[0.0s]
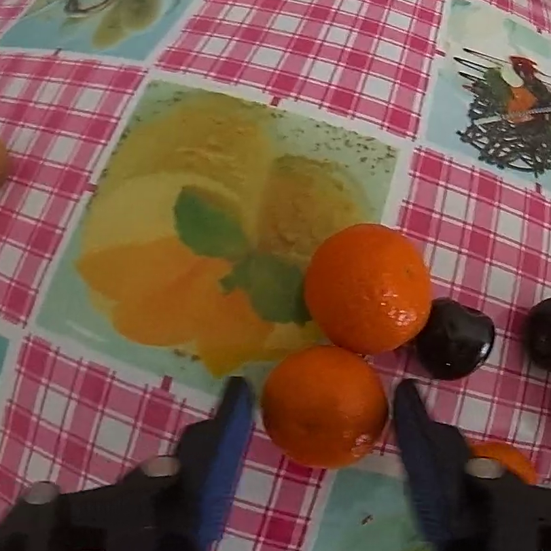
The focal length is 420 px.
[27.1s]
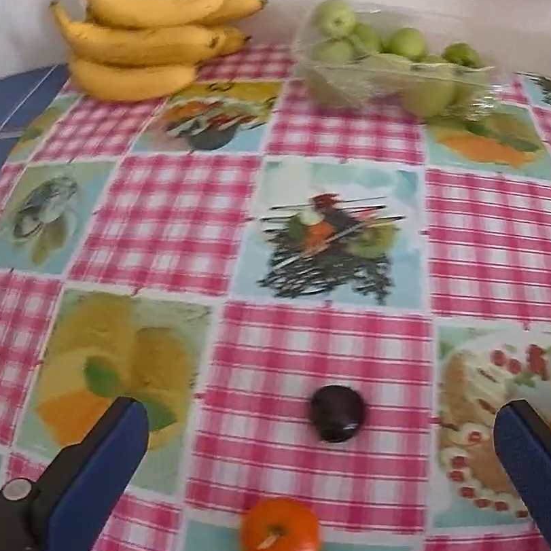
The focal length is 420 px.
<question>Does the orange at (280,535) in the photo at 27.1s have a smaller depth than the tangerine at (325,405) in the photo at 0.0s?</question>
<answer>No.</answer>
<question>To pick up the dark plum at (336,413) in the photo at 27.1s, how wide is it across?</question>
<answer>3 cm.</answer>
